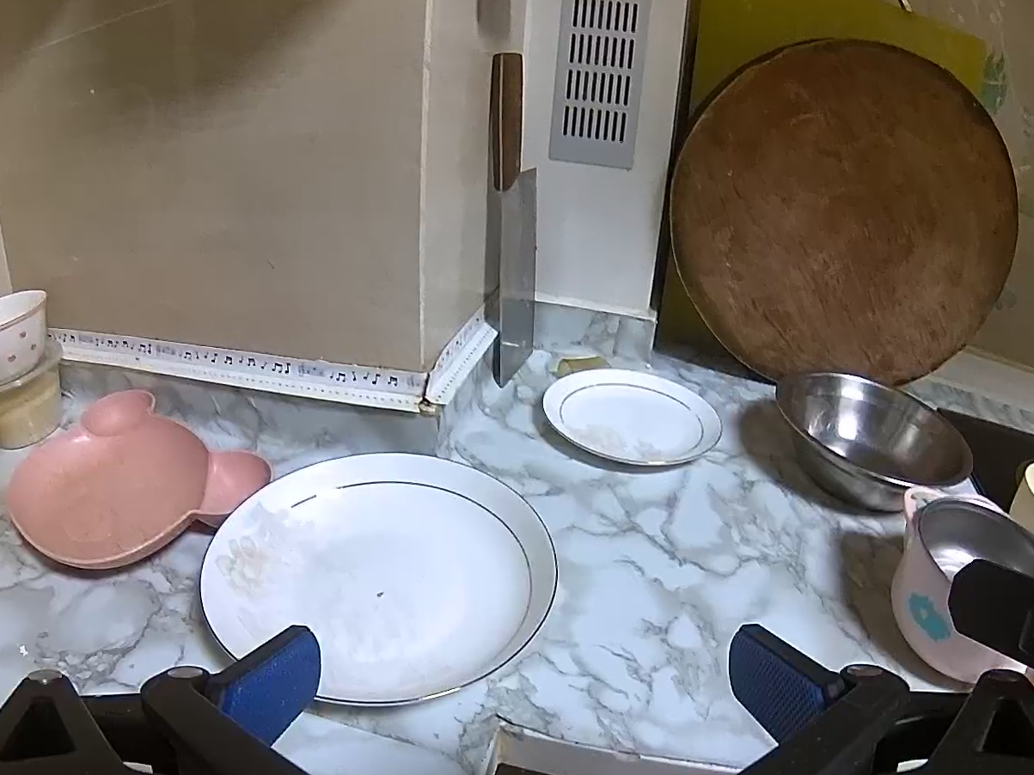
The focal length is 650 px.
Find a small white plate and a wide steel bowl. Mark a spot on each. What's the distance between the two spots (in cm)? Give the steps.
Small white plate: pixel (631, 418), depth ≈ 55.1 cm
Wide steel bowl: pixel (871, 438), depth ≈ 53.7 cm
Gap across the image ≈ 23.1 cm
Depth gap = 55.1 - 53.7 = 1.4 cm
Total distance = sqrt(gap across the image^2 + depth gap^2) = sqrt(23.1^2 + 1.4^2) = 23.1 cm
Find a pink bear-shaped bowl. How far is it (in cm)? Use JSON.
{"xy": [121, 490], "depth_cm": 42.4}
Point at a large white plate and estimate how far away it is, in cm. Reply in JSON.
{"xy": [379, 576], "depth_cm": 38.3}
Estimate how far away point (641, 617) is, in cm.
37.2
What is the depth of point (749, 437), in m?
0.552
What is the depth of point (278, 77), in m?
0.335
